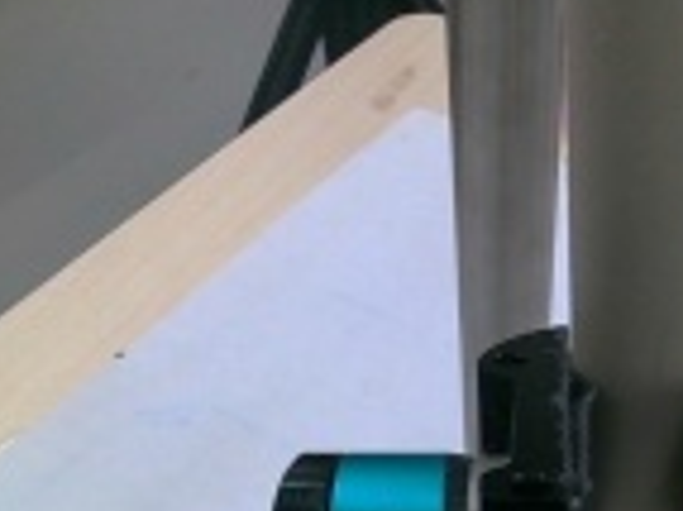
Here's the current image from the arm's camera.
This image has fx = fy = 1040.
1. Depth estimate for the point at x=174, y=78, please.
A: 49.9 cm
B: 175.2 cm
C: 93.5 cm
B
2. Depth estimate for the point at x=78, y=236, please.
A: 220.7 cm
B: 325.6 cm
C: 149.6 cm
C
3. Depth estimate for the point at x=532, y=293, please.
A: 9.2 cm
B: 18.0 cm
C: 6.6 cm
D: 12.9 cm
B
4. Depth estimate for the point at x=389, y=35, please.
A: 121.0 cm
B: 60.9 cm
B
